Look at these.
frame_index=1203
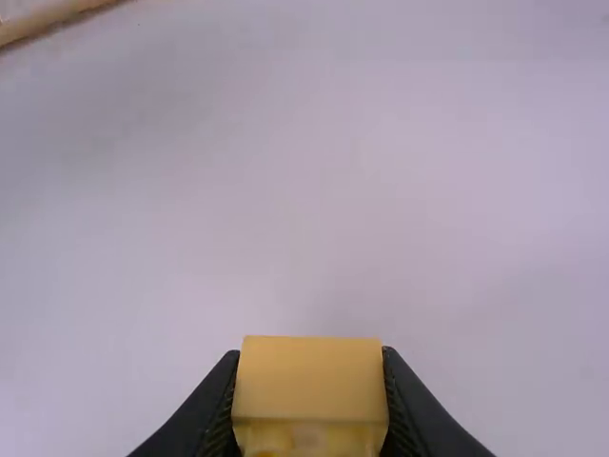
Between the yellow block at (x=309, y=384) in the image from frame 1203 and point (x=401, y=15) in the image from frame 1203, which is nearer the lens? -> the yellow block at (x=309, y=384) in the image from frame 1203
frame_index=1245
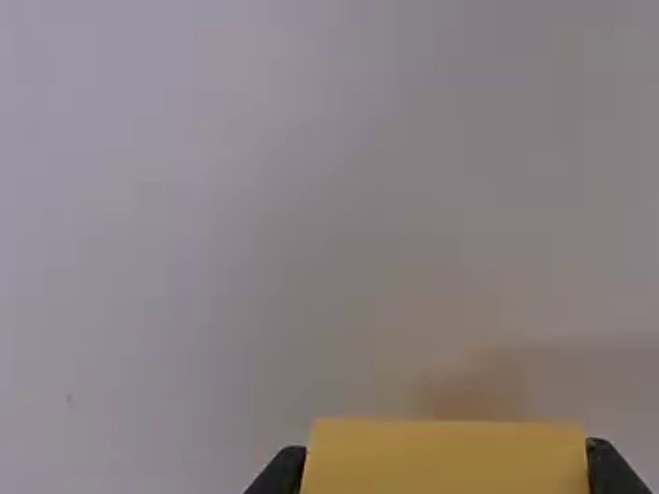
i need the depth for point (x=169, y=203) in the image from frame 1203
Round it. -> 9 in
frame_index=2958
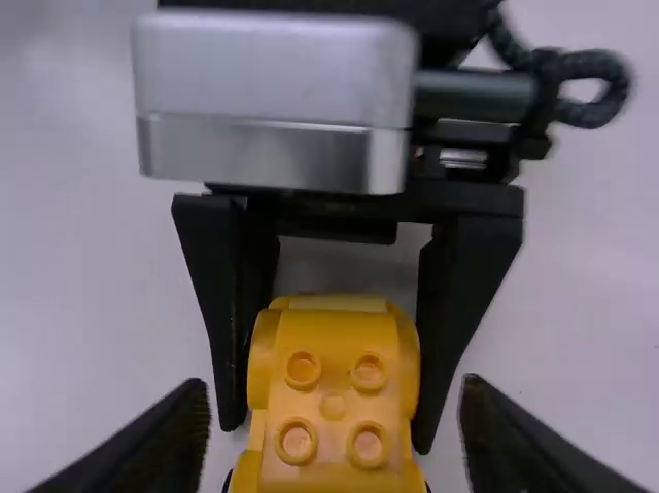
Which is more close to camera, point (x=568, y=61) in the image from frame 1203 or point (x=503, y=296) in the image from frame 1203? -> point (x=503, y=296) in the image from frame 1203
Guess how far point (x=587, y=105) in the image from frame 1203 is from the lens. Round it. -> 10 in
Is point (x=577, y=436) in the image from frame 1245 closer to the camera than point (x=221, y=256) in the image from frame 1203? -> yes
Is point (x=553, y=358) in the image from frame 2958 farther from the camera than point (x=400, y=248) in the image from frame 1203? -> no
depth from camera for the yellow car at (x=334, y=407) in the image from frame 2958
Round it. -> 4 in
